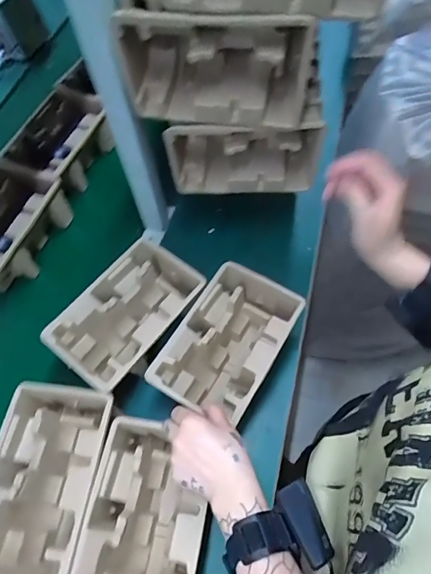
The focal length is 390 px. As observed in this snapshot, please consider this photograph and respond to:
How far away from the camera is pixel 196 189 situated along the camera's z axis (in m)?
0.650

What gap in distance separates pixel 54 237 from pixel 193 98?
462 mm

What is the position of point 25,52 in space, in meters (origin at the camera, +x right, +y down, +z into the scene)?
(-0.505, -0.622, 1.031)

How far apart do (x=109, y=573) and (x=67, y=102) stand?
0.837 m

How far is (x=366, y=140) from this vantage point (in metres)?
0.689

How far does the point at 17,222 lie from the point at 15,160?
0.159 metres

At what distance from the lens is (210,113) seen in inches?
19.73

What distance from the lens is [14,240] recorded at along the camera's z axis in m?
0.672

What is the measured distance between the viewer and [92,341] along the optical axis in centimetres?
63.2

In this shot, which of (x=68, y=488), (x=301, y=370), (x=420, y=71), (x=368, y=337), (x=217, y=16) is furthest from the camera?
(x=301, y=370)

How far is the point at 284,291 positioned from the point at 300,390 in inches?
35.17

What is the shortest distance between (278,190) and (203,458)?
16.74 inches

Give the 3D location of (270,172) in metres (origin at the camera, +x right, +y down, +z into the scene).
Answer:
(0.088, -0.183, 0.618)

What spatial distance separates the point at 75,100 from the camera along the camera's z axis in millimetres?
826

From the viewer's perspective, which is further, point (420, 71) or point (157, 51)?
point (420, 71)

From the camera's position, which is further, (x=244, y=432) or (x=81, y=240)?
(x=81, y=240)

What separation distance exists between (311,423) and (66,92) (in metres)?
1.236

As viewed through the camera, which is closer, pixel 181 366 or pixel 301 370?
pixel 181 366

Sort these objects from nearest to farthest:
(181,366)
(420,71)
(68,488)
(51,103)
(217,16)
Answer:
(217,16), (68,488), (181,366), (420,71), (51,103)

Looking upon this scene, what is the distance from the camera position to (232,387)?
619 millimetres

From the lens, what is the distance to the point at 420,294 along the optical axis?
40.6 centimetres

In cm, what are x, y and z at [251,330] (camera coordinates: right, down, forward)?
(6.1, 7.5, 66.5)

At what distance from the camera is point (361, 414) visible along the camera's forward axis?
0.368 metres
